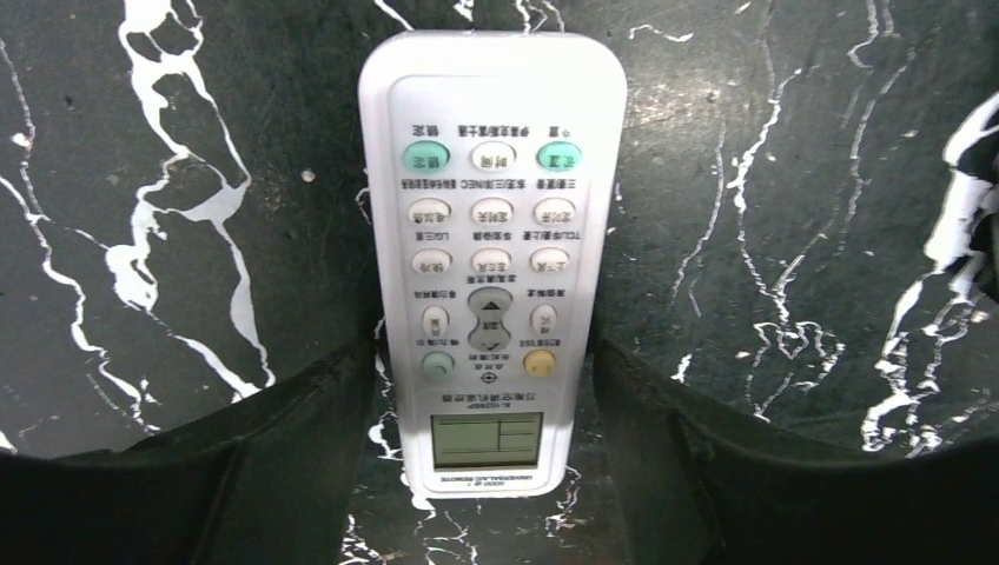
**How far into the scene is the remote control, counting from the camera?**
About 9.1 centimeters.

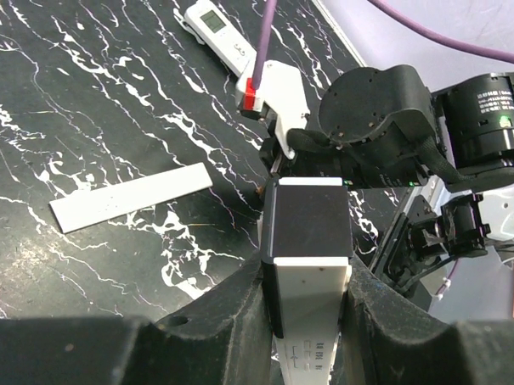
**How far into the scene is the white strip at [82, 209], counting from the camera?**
About 31.7 centimeters.

